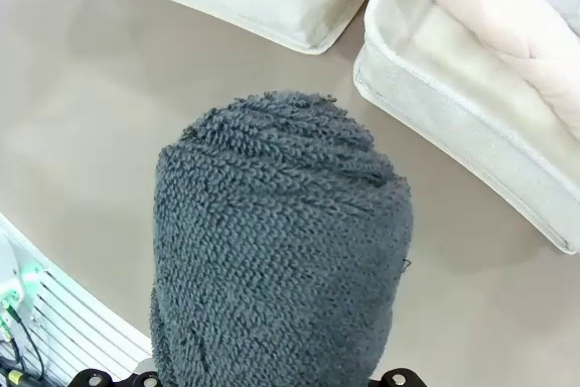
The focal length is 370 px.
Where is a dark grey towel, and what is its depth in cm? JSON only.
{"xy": [278, 279], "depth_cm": 7.5}
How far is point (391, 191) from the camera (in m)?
0.080
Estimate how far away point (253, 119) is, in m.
0.081
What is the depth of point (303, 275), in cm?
7.5
